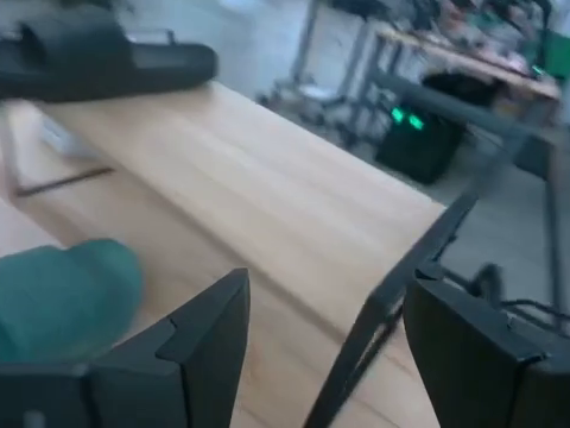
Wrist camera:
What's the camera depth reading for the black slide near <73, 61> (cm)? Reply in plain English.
Looks like 31.5 cm.
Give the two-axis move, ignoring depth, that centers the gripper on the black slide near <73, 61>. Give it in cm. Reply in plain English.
Just 19.0 cm left and 6.5 cm up.
